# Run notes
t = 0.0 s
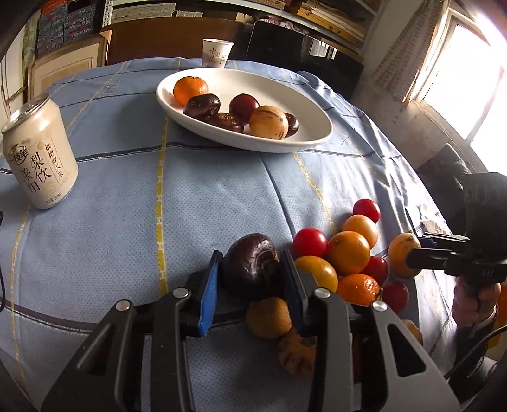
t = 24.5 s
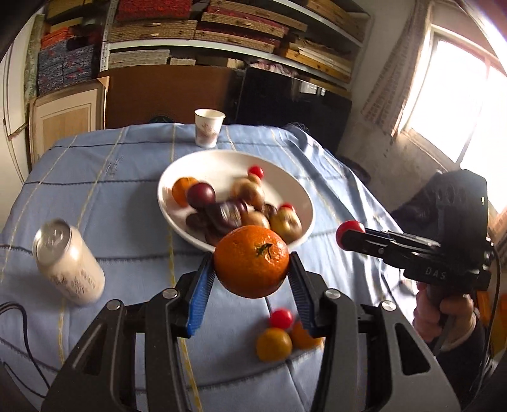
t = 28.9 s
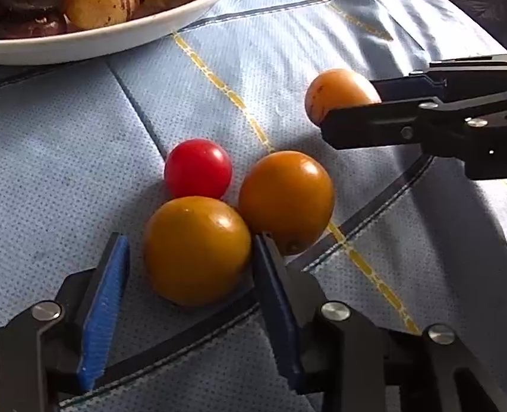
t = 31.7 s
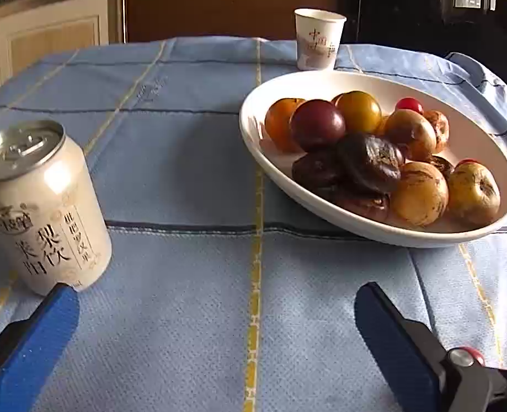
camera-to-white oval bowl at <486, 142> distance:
28.1cm.
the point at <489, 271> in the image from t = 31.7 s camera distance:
20.4cm.
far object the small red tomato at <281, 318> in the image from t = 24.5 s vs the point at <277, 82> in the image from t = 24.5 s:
The point at <277, 82> in the image from t = 24.5 s.
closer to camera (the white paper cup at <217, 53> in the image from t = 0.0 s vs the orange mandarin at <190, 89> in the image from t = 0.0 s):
The orange mandarin.
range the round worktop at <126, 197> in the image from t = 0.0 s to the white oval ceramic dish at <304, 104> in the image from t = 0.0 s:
31.0cm.
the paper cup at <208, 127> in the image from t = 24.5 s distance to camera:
42.0cm.
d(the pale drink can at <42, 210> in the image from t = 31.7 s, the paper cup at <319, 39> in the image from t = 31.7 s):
40.1cm.
